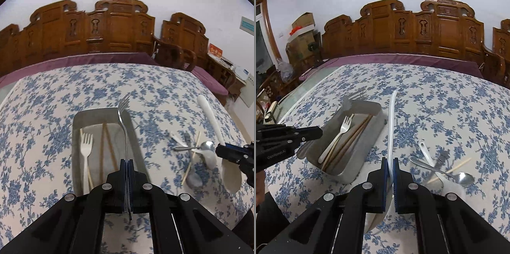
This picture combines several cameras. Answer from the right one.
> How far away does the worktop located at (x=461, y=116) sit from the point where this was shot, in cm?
Estimated at 31.0 cm.
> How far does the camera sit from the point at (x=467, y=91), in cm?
Roughly 38.3 cm from the viewpoint.
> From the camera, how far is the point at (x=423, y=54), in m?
1.021 m.
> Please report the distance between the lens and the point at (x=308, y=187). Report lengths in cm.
24.3 cm from the camera.
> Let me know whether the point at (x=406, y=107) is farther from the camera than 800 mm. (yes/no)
No.
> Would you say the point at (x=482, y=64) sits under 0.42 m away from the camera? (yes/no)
No.
